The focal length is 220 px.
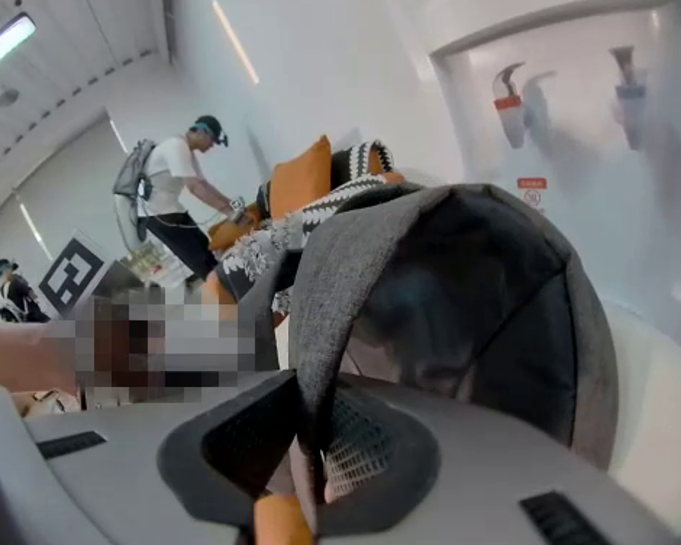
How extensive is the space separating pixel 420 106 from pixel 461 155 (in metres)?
0.40

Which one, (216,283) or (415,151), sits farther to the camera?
(415,151)

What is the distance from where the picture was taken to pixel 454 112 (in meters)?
0.20

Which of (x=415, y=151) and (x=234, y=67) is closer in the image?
(x=415, y=151)

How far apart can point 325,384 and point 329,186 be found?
755 mm

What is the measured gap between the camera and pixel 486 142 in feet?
0.65

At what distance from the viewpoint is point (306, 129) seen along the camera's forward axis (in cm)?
88.4

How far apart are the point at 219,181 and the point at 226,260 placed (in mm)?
2264

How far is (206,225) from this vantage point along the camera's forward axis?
7.394 feet

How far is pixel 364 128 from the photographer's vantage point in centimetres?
66.2

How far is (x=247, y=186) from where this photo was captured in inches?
80.10

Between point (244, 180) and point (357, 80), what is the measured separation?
1837mm

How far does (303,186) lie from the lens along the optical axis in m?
0.77

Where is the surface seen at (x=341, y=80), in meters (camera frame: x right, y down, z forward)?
(0.024, -0.637, 0.584)

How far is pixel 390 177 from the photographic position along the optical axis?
0.66 metres

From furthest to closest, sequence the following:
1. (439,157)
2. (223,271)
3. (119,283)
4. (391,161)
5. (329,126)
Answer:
(329,126)
(391,161)
(439,157)
(223,271)
(119,283)

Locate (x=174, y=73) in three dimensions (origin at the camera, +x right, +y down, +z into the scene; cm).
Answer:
(-186.6, -236.8, 152.8)

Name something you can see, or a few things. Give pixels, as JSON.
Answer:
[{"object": "backpack", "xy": [489, 309]}]
